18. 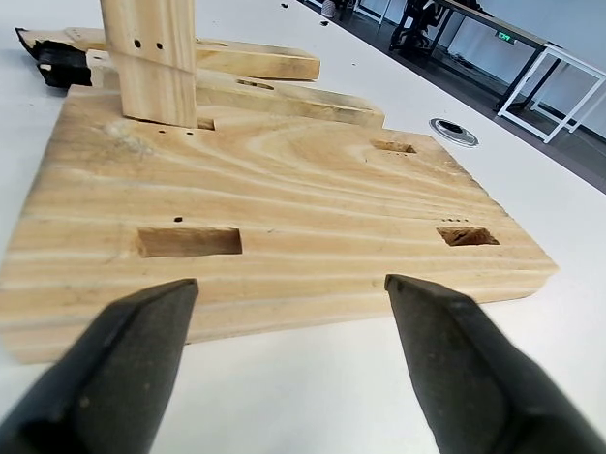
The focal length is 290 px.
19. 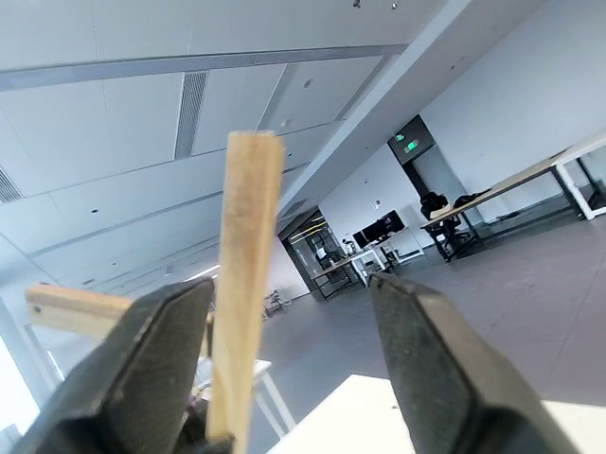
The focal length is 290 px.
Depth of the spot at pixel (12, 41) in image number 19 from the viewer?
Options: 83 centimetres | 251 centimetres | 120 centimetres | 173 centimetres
120 centimetres
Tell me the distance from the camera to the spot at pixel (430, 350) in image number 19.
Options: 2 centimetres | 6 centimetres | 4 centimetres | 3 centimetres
6 centimetres
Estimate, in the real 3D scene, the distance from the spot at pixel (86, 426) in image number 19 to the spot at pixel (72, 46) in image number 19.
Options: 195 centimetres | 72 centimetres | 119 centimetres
195 centimetres
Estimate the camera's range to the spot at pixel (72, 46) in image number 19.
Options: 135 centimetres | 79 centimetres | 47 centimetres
135 centimetres
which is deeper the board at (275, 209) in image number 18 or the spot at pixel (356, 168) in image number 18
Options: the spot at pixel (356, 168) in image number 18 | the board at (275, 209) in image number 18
the spot at pixel (356, 168) in image number 18
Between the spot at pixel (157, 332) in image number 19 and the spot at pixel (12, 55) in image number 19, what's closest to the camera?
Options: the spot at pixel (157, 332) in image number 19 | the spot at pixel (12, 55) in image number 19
the spot at pixel (157, 332) in image number 19
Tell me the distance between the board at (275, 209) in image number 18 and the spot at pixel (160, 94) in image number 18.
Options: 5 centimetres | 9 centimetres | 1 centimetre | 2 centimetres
9 centimetres
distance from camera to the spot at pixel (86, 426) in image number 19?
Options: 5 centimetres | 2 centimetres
5 centimetres
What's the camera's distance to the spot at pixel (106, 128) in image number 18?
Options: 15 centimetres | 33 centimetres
15 centimetres
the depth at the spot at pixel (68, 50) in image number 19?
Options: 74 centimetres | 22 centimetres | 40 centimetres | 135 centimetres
135 centimetres
